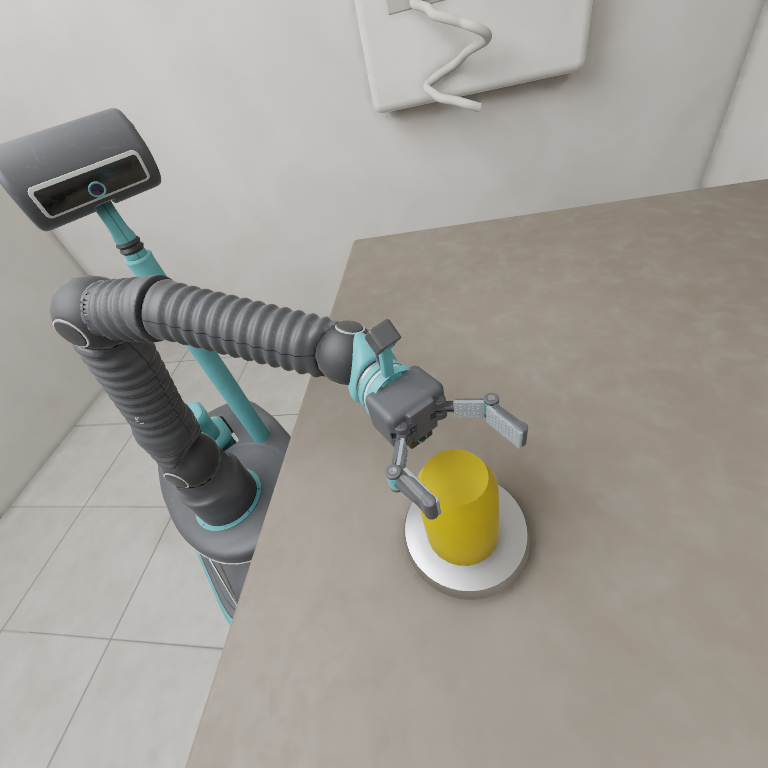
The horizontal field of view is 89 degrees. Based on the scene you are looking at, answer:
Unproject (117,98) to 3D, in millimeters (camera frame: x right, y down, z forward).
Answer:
(-1049, -1123, 1543)

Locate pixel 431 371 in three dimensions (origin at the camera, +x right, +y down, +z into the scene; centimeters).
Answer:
(8.9, -2.3, 73.4)

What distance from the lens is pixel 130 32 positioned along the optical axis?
139.2 centimetres

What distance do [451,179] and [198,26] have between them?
3.414ft

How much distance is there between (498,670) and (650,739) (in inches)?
5.29

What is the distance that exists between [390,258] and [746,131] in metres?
1.304

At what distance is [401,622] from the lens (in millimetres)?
456

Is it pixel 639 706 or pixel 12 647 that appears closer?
pixel 639 706

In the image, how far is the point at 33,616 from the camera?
1357 millimetres

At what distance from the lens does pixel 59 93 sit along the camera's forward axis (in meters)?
1.550

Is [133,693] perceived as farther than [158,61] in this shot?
No

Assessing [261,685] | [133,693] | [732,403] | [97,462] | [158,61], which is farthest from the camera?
[97,462]

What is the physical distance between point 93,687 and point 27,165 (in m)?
1.403

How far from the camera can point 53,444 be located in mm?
1935

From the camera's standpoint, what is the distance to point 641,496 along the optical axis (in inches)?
19.72

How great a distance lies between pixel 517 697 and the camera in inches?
15.35

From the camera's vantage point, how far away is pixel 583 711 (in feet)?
1.226

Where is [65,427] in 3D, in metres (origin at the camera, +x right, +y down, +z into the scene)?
(-1.622, 0.222, 1.997)

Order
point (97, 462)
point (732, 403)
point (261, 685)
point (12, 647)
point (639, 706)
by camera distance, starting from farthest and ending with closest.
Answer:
1. point (97, 462)
2. point (12, 647)
3. point (732, 403)
4. point (261, 685)
5. point (639, 706)

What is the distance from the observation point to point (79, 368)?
82.28 inches

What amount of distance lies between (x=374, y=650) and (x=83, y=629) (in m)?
1.391

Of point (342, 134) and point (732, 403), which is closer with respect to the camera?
point (732, 403)

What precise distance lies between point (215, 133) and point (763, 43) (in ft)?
6.218
